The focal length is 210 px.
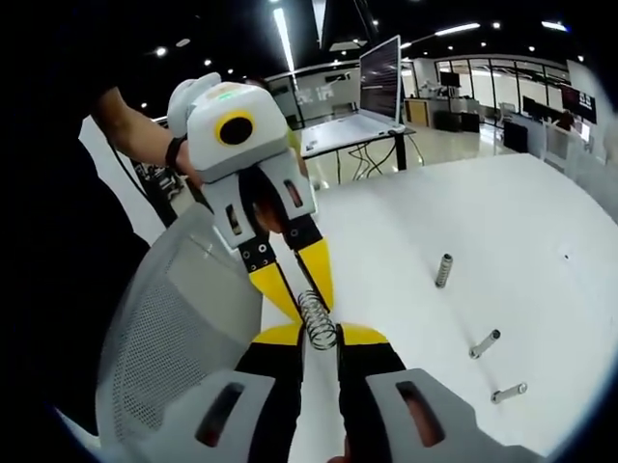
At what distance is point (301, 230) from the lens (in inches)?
5.65

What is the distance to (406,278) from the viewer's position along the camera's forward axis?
0.921 ft

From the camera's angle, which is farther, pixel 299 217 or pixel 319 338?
pixel 299 217

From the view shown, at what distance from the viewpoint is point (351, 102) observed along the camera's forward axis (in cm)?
474.6

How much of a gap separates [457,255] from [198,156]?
36.6 cm

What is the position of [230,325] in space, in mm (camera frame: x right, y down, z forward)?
(-147, 151, 299)

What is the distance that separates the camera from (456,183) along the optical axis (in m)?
0.45

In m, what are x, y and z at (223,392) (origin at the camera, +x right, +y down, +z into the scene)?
(-0.030, 0.050, 0.046)

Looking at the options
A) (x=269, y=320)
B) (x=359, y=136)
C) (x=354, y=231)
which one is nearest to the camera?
(x=269, y=320)

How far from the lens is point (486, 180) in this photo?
16.87 inches

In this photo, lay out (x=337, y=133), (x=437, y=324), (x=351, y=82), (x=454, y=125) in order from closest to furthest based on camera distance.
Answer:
(x=437, y=324), (x=337, y=133), (x=454, y=125), (x=351, y=82)

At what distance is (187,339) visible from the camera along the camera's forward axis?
0.22 meters

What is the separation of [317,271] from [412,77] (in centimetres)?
620.2

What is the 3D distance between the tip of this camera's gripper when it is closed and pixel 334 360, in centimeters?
12.6

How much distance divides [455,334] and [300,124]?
6.07 meters

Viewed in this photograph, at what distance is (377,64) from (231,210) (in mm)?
588

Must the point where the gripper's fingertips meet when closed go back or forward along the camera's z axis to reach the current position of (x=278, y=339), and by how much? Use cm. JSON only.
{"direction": "back", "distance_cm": 3.7}

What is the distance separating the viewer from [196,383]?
0.19 meters

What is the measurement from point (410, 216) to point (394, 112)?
0.26 metres

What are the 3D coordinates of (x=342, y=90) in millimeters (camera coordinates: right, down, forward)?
(679, -4053, 4621)

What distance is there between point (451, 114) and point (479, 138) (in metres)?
0.86

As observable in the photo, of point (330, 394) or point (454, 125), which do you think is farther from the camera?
point (454, 125)

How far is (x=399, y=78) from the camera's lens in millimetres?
332

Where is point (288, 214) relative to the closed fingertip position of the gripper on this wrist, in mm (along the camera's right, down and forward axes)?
(-25, -77, 21)

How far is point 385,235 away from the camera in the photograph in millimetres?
365

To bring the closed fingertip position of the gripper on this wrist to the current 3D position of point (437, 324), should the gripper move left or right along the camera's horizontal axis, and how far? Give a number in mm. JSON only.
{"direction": "right", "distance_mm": 148}

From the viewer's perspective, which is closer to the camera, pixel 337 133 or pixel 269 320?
pixel 269 320
